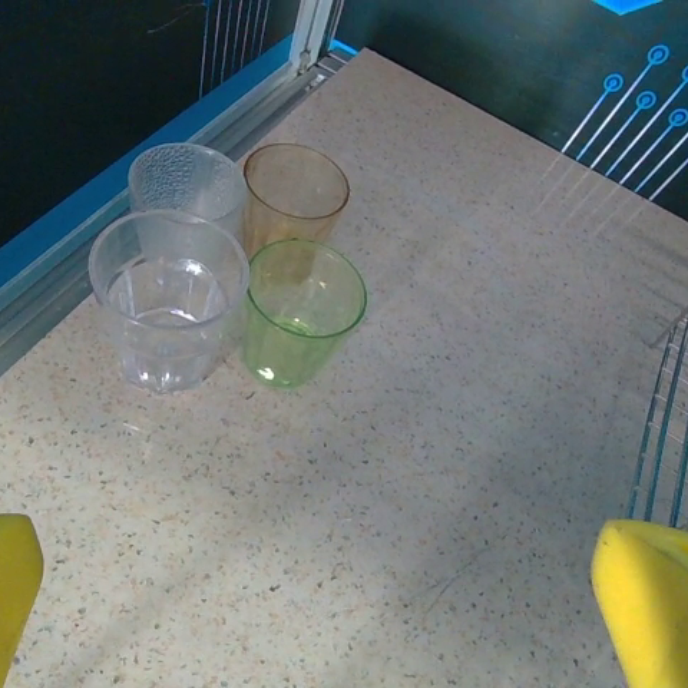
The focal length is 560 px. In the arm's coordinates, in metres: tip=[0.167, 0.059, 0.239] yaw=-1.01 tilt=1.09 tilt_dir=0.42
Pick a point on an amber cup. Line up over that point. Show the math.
Amber cup: pixel (295, 194)
Going straight down, the gripper lands at: (192, 662)
Offset right in the picture ≈ 0.034 m
Offset up in the picture ≈ 0.310 m
Picture right, in the arm's axes = (cos(yaw), sin(yaw)) = (cos(-1.01), sin(-1.01)) = (0.532, -0.847)
Picture up, in the arm's axes = (-sin(yaw), cos(yaw)) = (0.847, 0.532)
Move = offset right * picture right + offset up * picture up = 0.034 * (0.532, -0.847) + 0.310 * (0.847, 0.532) = (0.281, 0.136) m
Goal = tip + move = (0.167, 0.059) + (0.281, 0.136) = (0.448, 0.195) m
Distance to move = sqrt(0.281^2 + 0.136^2) = 0.312 m
Lined up to begin with (within 0.02 m)? 0.312 >= 0.02, so no
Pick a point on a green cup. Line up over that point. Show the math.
Green cup: pixel (304, 308)
Going straight down, the gripper lands at: (192, 662)
Offset right in the picture ≈ 0.048 m
Offset up in the picture ≈ 0.218 m
Picture right, in the arm's axes = (cos(yaw), sin(yaw)) = (cos(-1.01), sin(-1.01)) = (0.532, -0.847)
Picture up, in the arm's axes = (-sin(yaw), cos(yaw)) = (0.847, 0.532)
Move = offset right * picture right + offset up * picture up = 0.048 * (0.532, -0.847) + 0.218 * (0.847, 0.532) = (0.210, 0.075) m
Goal = tip + move = (0.167, 0.059) + (0.210, 0.075) = (0.377, 0.134) m
Distance to move = sqrt(0.210^2 + 0.075^2) = 0.223 m
Lined up to begin with (within 0.02 m)? 0.223 >= 0.02, so no
